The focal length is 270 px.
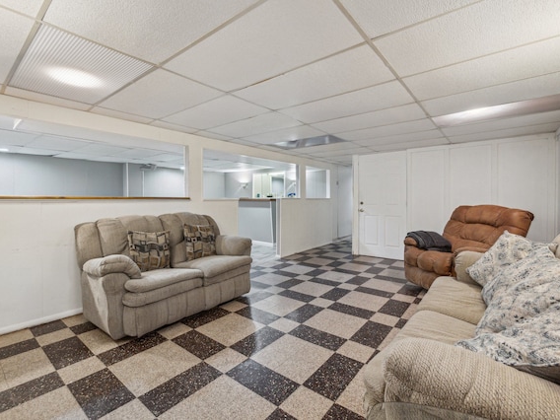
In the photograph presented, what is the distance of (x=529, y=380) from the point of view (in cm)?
77

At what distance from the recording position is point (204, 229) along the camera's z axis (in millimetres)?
3387

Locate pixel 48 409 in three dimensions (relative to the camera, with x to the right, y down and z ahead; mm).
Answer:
(-1271, 1097, 1511)

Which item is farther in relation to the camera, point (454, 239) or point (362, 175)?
point (362, 175)

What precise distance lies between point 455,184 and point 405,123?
2.00m

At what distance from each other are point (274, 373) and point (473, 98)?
9.53 ft

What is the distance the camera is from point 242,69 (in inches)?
78.4

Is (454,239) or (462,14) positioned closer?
(462,14)

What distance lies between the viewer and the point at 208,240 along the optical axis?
3.36 metres

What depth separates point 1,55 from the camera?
5.80ft

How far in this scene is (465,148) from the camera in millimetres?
4563

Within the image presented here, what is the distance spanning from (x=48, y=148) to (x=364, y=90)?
17.2 ft

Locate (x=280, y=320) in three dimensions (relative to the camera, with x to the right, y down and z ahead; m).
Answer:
(0.00, 1.05, 2.60)

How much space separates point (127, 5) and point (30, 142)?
4.24 meters

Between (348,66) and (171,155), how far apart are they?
4646mm

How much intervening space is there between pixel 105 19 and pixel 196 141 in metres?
2.51

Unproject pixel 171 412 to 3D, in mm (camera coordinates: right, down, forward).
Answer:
(-588, 1093, 1483)

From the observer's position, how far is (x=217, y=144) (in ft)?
13.8

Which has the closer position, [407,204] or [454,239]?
[454,239]

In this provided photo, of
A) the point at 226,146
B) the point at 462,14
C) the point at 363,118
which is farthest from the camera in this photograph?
the point at 226,146

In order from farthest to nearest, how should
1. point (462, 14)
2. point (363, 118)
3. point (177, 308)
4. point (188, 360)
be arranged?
point (363, 118)
point (177, 308)
point (188, 360)
point (462, 14)

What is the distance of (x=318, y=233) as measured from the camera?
6.45m

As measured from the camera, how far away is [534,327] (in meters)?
0.94
